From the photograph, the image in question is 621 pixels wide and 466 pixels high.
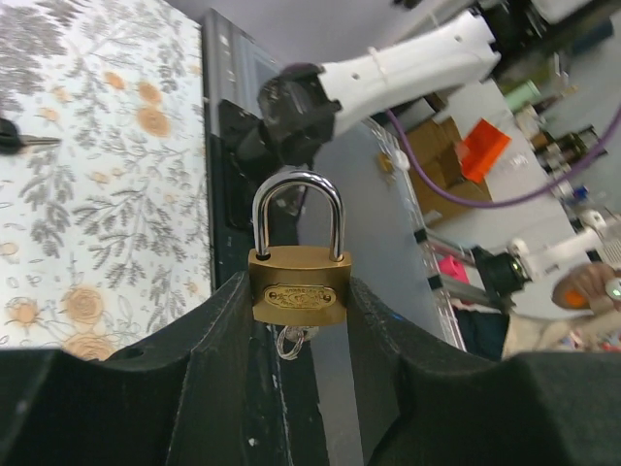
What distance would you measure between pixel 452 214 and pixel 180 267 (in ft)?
6.90

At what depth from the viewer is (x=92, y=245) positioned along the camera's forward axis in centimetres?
31.2

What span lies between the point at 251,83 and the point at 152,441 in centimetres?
62.9

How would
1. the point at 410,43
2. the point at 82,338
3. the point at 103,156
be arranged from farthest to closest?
the point at 410,43, the point at 103,156, the point at 82,338

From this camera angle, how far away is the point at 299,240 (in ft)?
1.69

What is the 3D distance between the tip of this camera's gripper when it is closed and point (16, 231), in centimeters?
24.6

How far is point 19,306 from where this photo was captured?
0.26m

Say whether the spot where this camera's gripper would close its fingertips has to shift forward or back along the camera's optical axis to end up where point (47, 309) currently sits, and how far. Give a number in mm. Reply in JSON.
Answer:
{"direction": "forward", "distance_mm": 120}

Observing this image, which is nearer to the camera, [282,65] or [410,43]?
[410,43]

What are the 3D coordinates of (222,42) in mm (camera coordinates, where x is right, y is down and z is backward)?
(-125, -302, -588)

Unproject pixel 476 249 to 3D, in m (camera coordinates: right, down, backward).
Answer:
(0.458, 0.035, -0.998)

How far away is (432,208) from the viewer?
7.018 ft

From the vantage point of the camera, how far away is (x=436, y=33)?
40.8 centimetres

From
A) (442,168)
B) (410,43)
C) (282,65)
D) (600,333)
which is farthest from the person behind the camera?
(442,168)

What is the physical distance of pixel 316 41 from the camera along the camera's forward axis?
678mm

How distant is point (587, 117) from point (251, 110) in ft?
7.60

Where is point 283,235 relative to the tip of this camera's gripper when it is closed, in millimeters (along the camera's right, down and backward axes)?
(-23, -19, -345)

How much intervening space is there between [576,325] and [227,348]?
3.402 feet

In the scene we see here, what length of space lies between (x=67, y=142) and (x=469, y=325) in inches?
36.97

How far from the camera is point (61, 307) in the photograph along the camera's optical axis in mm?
276

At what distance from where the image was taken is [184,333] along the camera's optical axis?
3.29 inches

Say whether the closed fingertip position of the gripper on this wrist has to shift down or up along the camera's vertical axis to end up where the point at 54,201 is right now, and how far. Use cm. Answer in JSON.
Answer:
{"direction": "up", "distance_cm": 4.6}

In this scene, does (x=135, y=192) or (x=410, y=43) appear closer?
(x=135, y=192)

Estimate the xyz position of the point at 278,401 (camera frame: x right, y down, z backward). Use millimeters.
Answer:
(-24, 164, -377)

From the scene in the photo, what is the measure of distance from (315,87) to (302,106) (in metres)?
0.03

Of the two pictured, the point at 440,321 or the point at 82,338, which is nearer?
the point at 82,338

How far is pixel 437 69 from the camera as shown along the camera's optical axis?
404 millimetres
